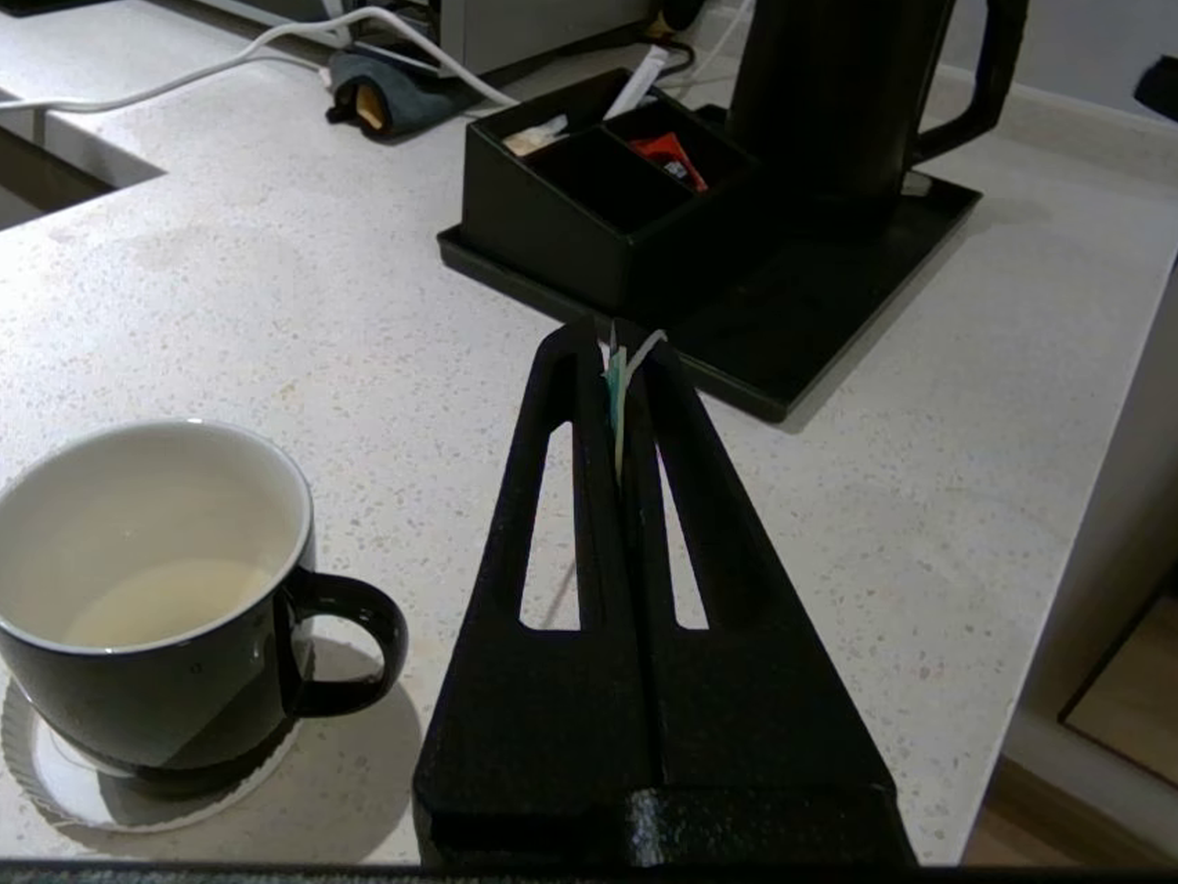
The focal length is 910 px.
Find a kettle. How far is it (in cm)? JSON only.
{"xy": [857, 54], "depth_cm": 55.5}
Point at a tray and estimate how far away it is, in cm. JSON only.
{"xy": [828, 302], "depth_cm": 54.6}
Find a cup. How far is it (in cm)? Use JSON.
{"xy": [145, 608], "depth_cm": 29.9}
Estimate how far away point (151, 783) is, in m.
0.268
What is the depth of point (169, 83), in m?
0.749
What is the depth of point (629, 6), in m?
0.904
